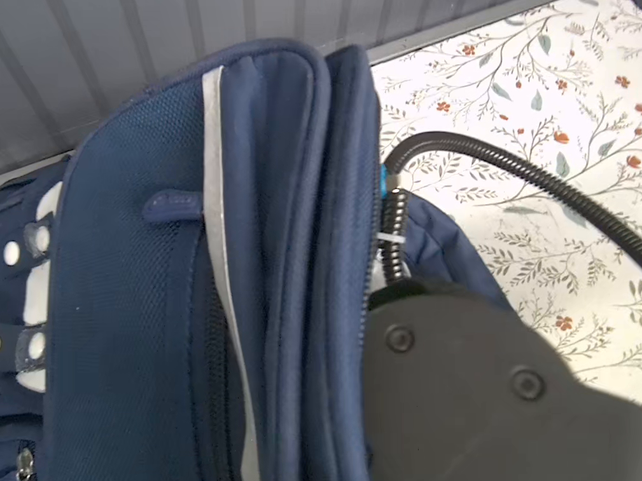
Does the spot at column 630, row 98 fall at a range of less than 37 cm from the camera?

No.

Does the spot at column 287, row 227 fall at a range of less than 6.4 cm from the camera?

No.

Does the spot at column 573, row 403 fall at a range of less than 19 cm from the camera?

Yes.

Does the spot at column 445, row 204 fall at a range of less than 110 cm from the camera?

Yes.

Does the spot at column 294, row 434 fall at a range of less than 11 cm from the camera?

Yes.

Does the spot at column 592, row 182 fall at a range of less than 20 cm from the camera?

No.

